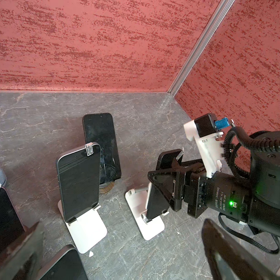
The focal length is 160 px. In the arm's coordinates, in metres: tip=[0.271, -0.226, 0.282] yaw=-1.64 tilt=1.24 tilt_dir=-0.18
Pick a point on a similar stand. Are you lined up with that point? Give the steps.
Similar stand: pixel (88, 230)
Going straight down, the gripper lands at: (86, 263)
Gap right in the image ≈ 0.017 m
Gap up in the image ≈ 0.067 m
Image right, in the arm's axes = (cos(yaw), sin(yaw)) = (cos(-1.64), sin(-1.64)) = (-0.069, -0.998)
Image up, in the arm's axes = (-sin(yaw), cos(yaw)) = (0.998, -0.069)
Move = gap right × image right + gap up × image up = 0.017 × (-0.069, -0.998) + 0.067 × (0.998, -0.069) = (0.066, -0.022) m
Goal = tip + move = (0.271, -0.226) + (0.066, -0.022) = (0.337, -0.248) m
Distance to move = √(0.066² + (-0.022)²) = 0.070 m
Lined up (within 0.02 m)? 0.070 ≥ 0.02, so no
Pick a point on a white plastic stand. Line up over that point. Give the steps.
White plastic stand: pixel (151, 228)
Going straight down, the gripper lands at: (86, 263)
Gap right in the image ≈ 0.164 m
Gap up in the image ≈ 0.085 m
Image right, in the arm's axes = (cos(yaw), sin(yaw)) = (cos(-1.64), sin(-1.64)) = (-0.069, -0.998)
Image up, in the arm's axes = (-sin(yaw), cos(yaw)) = (0.998, -0.069)
Move = gap right × image right + gap up × image up = 0.164 × (-0.069, -0.998) + 0.085 × (0.998, -0.069) = (0.074, -0.170) m
Goal = tip + move = (0.271, -0.226) + (0.074, -0.170) = (0.345, -0.396) m
Distance to move = √(0.074² + (-0.170)²) = 0.185 m
Already lined up (within 0.02 m)? 0.185 ≥ 0.02, so no
